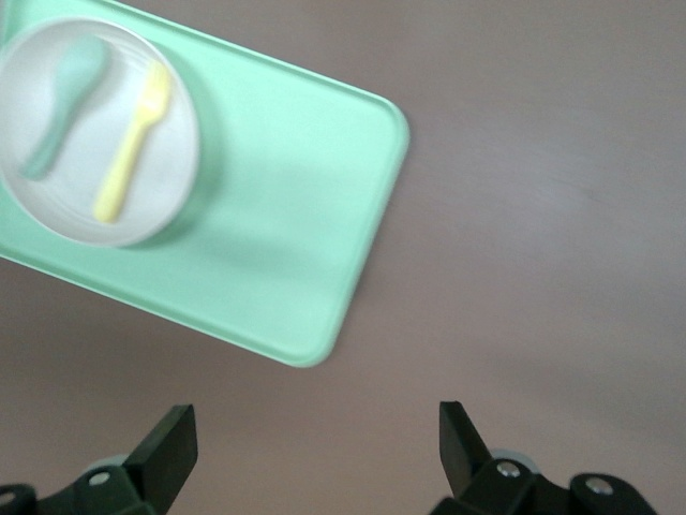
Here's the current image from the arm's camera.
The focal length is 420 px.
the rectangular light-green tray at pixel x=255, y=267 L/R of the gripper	left
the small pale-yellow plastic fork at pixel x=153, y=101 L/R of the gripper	left
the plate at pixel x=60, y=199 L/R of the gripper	left
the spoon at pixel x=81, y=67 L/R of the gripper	left
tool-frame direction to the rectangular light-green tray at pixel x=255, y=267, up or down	up
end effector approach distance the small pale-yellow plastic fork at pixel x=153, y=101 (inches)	8.9
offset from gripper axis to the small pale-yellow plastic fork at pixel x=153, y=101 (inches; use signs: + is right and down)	-6.2, -6.9
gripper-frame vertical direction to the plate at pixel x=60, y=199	up
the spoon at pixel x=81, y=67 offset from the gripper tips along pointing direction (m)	0.215
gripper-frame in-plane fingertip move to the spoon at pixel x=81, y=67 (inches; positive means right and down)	-8.4, -7.9
